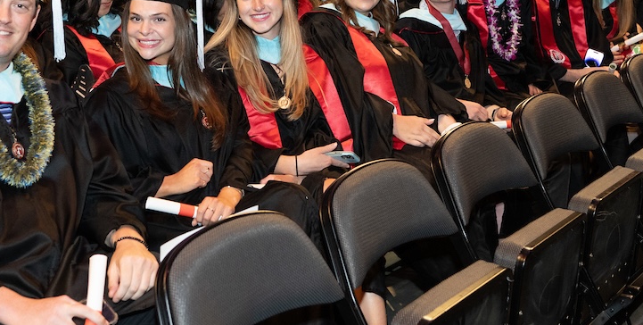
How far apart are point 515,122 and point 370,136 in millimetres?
1078

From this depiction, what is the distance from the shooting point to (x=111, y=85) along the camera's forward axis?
312 cm

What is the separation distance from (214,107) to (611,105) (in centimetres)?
166

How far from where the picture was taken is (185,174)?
299 centimetres

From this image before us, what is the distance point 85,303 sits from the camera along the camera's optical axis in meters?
2.09

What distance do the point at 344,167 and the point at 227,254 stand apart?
1.77 m

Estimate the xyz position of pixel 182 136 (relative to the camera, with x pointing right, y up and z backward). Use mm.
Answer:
(-541, 102, -3148)

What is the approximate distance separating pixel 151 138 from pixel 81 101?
0.96 ft

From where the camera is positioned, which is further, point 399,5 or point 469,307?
point 399,5

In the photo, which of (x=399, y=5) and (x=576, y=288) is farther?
(x=399, y=5)

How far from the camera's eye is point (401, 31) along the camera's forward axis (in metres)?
4.71

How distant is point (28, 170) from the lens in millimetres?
2290

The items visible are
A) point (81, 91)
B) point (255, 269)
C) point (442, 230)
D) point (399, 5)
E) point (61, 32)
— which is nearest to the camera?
point (255, 269)

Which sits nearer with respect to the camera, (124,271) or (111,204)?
(124,271)

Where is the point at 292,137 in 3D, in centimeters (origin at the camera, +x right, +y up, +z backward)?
(-13, 11, -359)

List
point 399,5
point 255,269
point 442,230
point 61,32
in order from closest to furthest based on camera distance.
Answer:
point 255,269 < point 442,230 < point 61,32 < point 399,5

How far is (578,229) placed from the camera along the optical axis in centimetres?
246

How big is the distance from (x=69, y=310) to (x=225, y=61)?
1752 millimetres

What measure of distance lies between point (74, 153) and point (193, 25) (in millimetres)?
1019

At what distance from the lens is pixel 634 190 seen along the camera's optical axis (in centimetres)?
281

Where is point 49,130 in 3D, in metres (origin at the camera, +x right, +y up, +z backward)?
(-0.81, 0.09, -2.39)

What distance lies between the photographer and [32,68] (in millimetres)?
2457

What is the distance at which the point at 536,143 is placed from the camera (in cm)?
289
